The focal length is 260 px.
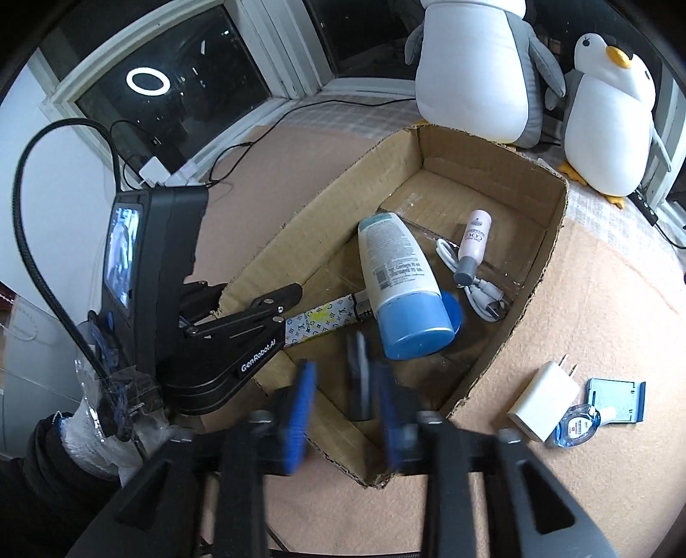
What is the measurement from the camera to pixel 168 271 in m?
0.088

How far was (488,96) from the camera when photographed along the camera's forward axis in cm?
19.4

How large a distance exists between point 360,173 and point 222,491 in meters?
0.235

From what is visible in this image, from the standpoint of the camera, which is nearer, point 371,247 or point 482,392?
point 482,392

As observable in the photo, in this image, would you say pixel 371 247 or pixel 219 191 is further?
pixel 219 191

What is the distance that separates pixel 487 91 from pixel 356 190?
19.7 centimetres

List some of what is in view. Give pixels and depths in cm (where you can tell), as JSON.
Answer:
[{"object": "white lotion tube", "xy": [392, 265], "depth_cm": 17.6}, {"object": "ring light", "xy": [146, 82]}, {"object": "coiled white cable", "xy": [476, 283]}, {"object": "correction tape", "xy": [579, 426]}, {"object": "small pink bottle", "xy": [473, 240], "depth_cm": 18.0}, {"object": "white charger", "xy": [544, 398], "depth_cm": 12.8}]

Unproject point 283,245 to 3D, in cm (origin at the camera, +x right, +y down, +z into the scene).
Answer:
(-4.8, -4.2, 20.3)

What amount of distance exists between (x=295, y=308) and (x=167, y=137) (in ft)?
1.444

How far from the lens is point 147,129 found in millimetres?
305

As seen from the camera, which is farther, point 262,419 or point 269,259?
point 269,259

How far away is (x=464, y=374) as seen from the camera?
166 mm

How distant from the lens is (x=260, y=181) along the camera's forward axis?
1.156 feet

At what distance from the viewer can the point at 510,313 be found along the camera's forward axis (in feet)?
0.502

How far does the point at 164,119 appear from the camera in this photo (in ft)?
1.091

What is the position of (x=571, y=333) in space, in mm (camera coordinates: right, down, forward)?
(184, 29, 155)

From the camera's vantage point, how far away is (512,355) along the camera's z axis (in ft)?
0.546

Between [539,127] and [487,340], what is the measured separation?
27.8 centimetres
